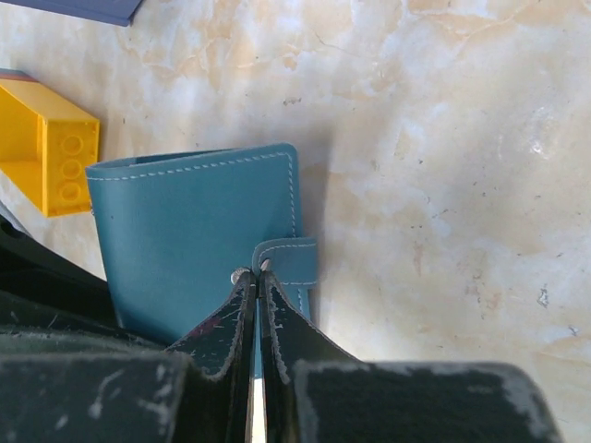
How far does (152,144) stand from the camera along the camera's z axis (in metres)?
0.224

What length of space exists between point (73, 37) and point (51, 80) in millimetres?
45

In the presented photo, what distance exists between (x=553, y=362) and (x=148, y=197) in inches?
5.58

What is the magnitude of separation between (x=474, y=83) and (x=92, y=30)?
228mm

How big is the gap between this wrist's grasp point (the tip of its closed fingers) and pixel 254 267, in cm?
0.5

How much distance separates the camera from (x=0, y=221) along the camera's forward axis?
148 mm

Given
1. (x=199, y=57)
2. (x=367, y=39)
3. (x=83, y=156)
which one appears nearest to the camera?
(x=367, y=39)

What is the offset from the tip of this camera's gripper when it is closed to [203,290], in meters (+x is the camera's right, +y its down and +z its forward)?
(-0.023, 0.006, 0.006)

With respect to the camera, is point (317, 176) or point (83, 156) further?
point (83, 156)

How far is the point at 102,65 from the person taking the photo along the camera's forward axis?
24.0cm

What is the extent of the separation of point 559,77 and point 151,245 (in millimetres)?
138

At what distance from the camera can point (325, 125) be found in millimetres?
160

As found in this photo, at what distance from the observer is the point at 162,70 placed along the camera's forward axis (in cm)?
21.0

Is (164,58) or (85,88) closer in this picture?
(164,58)

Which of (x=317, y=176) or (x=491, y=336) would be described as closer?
(x=491, y=336)

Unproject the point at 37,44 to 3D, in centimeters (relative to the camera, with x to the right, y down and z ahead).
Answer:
(-19.3, -13.3, 28.5)

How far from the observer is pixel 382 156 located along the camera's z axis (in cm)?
14.9

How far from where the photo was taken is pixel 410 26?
0.135 metres

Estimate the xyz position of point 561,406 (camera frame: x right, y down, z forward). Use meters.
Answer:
(0.083, 0.058, 0.128)

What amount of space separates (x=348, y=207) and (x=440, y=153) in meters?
0.040

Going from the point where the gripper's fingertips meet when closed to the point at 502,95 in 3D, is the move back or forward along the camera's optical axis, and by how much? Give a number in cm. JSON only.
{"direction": "back", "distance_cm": 2.4}

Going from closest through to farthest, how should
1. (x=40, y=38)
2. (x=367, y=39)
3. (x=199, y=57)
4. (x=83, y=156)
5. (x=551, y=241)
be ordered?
(x=551, y=241), (x=367, y=39), (x=199, y=57), (x=83, y=156), (x=40, y=38)

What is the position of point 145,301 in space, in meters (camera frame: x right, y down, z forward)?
(-0.059, 0.031, 0.152)

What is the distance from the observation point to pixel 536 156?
0.122m

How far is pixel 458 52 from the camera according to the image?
0.422 ft

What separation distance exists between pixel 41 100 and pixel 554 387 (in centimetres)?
30.5

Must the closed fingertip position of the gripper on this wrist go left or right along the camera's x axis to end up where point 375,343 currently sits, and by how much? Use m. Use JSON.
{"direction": "right", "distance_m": 0.046}
